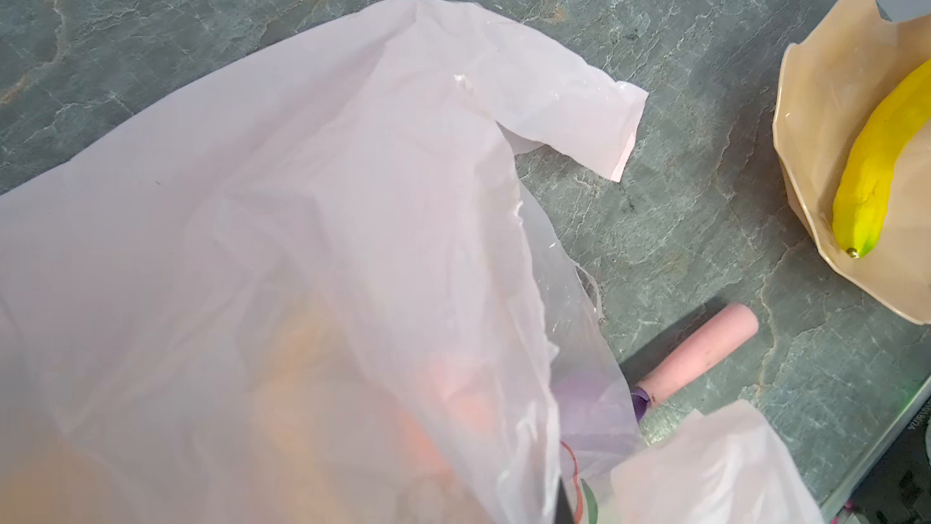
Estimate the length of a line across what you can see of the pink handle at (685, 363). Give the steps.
True size ≈ 9.4 cm
Opposite edges: (647, 393), (752, 311)
Size in pixels = √((752 - 647)² + (393 - 311)²) = 133 px
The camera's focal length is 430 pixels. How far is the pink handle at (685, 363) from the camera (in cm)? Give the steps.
Depth = focal length × true size / size in pixels = 430 × 9.4 / 133 = 30.4 cm
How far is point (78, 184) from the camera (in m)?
0.26
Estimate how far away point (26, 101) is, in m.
0.26
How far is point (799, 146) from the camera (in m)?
0.34
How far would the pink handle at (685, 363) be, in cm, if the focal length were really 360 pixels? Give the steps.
Depth = focal length × true size / size in pixels = 360 × 9.4 / 133 = 25.4 cm
